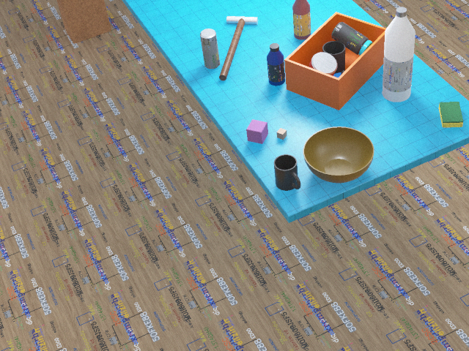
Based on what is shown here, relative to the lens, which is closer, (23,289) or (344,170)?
(344,170)

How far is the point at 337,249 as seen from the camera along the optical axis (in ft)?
10.707

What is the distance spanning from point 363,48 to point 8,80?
2.359 metres

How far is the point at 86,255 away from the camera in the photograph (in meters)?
3.370

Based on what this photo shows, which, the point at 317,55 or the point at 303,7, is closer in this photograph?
the point at 317,55

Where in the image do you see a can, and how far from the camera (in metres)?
(324, 63), 2.512 metres

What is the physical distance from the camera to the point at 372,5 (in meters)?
4.447

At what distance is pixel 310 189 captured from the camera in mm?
2276

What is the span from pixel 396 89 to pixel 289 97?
34.0 centimetres

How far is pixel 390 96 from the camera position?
2.495 metres

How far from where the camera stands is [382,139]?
94.18 inches

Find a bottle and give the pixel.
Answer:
(398, 58)

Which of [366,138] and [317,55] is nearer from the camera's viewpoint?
[366,138]

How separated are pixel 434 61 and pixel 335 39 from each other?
5.259ft

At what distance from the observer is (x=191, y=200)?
3534 mm

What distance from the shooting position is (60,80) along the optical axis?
4.238 meters

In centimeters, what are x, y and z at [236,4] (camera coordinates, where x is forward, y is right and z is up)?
(296.9, 0.7, 63.2)

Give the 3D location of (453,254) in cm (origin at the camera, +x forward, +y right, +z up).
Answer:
(318.9, 86.8, -31.6)

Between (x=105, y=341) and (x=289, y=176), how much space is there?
121.7cm
